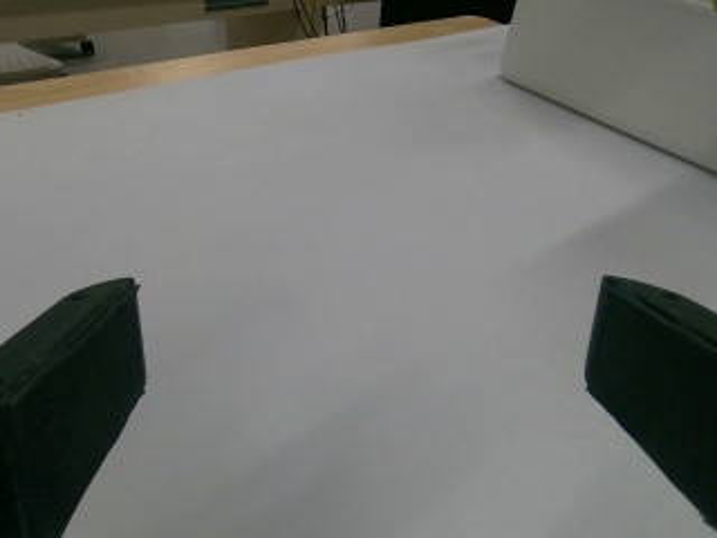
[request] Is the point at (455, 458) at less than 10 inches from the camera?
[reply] yep
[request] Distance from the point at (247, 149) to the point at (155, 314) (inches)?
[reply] 5.8 inches
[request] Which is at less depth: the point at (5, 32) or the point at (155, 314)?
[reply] the point at (155, 314)
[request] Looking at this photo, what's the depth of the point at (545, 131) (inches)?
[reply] 15.2 inches
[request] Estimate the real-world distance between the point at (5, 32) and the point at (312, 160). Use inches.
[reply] 49.1 inches
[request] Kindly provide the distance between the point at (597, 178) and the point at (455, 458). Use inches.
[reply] 9.6 inches
